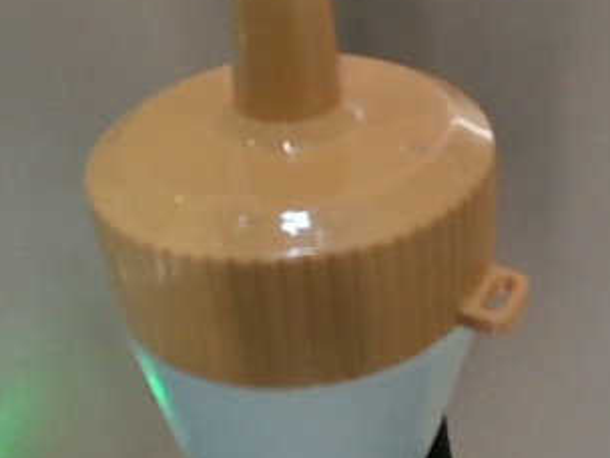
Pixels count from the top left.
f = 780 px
Relative to the camera, is the spot at pixel (584, 422) nearer than the spot at pixel (576, 143)?
[A] No
[B] Yes
A

Tell me how far into the scene the spot at pixel (67, 244) sits, measured from the camera.
[A] 25.7 cm
[B] 83.0 cm
[C] 38.0 cm
[D] 56.1 cm
C

Is the distance from the camera to the spot at pixel (328, 278) greater than the distance to the spot at pixel (520, 199)?
[A] No
[B] Yes
A

Need depth of the spot at pixel (376, 1) from the camera.
[A] 17.4 cm
[B] 25.7 cm
B

